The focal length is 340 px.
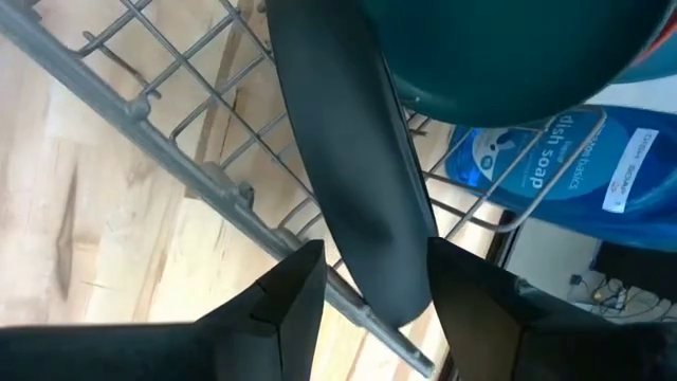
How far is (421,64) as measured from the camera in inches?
9.89

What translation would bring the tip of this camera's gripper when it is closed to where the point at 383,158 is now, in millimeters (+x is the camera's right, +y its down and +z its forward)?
(4, -30, 4)

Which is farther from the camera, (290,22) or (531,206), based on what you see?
(531,206)

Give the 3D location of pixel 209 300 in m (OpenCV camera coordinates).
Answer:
(-0.110, 0.091, 0.285)

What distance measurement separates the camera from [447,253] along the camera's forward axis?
93 millimetres

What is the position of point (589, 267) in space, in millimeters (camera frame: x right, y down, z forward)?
(1488, 451, 2021)

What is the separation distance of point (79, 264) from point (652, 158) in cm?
38.9

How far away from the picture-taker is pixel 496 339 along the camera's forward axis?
0.07 m

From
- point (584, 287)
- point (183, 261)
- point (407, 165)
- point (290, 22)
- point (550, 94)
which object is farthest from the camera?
point (584, 287)

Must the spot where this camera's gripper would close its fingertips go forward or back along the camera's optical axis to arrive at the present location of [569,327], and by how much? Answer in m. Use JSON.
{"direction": "back", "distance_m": 0.054}

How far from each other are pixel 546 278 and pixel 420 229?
83.46 inches

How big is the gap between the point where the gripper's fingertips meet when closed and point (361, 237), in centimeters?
0.6

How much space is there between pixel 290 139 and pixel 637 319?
275.0 centimetres

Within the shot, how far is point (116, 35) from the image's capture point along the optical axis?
219 millimetres

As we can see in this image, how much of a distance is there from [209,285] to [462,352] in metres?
0.25

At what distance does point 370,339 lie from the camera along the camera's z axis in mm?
379

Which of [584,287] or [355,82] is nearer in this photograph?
[355,82]

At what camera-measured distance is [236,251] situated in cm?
28.5

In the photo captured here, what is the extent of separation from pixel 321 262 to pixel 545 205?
23.5 cm

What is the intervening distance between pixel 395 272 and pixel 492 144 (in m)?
0.23

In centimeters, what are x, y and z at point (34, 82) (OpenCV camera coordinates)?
(-19.0, -6.8, 21.0)

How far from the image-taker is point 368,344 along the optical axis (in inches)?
14.96

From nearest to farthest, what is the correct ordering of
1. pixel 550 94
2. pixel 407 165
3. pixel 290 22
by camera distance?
1. pixel 290 22
2. pixel 407 165
3. pixel 550 94

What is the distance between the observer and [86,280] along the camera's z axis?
24.8 cm

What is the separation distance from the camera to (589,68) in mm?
191

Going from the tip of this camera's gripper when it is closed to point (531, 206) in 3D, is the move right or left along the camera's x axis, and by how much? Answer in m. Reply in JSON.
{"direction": "right", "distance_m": 0.115}

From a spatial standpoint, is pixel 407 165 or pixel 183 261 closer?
pixel 407 165
